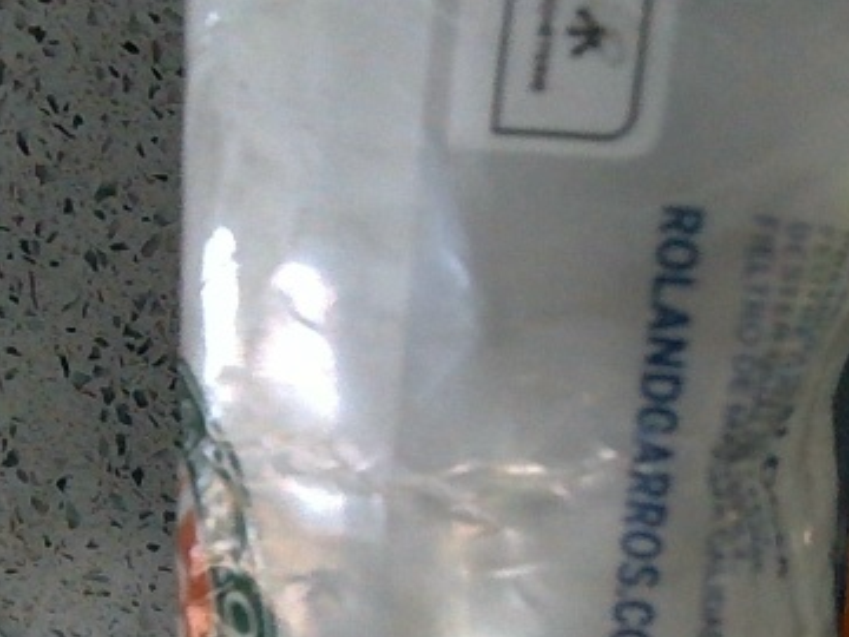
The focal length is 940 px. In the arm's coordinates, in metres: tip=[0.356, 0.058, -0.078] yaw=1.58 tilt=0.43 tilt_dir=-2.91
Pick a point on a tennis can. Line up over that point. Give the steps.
Tennis can: at (512, 399)
Where the gripper would land: (562, 597)
Gap right in the picture ≈ -0.003 m
Gap up in the picture ≈ 0.025 m
Picture right, in the arm's axes = (cos(yaw), sin(yaw)) = (cos(1.58), sin(1.58)) = (-0.009, 1.000)
Picture up, in the arm's axes = (-sin(yaw), cos(yaw)) = (-1.000, -0.009)
Move = gap right * picture right + gap up * picture up = -0.003 * (-0.009, 1.000) + 0.025 * (-1.000, -0.009) = (-0.025, -0.003) m
Target = tip + move = (0.356, 0.058) + (-0.025, -0.003) = (0.331, 0.055) m
Distance to move = sqrt((-0.025)^2 + (-0.003)^2) = 0.025 m
Lined up already (within 0.02 m)? 0.025 >= 0.02, so no
